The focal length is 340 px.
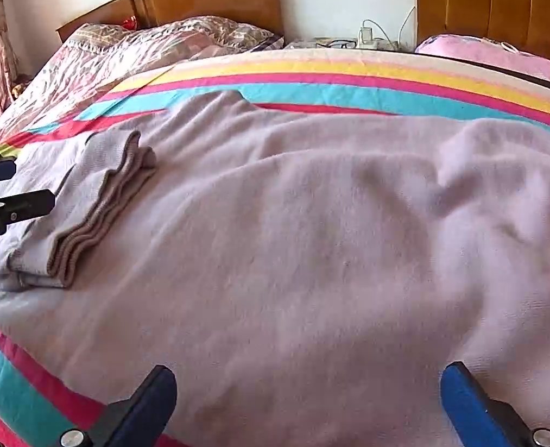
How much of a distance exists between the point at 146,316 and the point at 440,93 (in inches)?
14.12

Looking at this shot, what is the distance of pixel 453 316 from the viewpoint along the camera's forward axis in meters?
0.117

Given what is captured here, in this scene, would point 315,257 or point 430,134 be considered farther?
point 430,134

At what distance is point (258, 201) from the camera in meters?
0.209

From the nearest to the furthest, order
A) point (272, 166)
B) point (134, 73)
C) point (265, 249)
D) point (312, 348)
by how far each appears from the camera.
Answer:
point (312, 348) < point (265, 249) < point (272, 166) < point (134, 73)

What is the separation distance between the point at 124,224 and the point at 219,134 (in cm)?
11.6

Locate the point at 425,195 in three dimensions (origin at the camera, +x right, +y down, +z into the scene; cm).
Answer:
(8.5, -1.8, 17.9)

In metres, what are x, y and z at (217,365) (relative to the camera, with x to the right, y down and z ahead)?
(-0.025, 0.059, 0.130)

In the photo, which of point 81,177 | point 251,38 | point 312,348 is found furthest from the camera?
point 251,38

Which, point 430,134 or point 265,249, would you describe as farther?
point 430,134

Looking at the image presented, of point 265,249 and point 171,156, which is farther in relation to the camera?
point 171,156

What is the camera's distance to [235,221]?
0.660 ft

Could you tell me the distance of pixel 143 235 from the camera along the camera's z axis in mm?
215

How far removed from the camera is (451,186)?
0.173 m

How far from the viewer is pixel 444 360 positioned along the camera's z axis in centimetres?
10.6

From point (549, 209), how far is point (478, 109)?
0.212 m

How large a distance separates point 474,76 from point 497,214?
1.099 feet

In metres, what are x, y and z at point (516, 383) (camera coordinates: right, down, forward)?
(0.086, 0.054, 0.087)

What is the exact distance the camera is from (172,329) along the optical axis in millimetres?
152

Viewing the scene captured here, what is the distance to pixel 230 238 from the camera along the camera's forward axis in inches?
7.56

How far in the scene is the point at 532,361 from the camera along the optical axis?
0.291 feet

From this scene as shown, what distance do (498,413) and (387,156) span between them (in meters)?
0.169

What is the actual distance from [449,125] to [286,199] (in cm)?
14.1
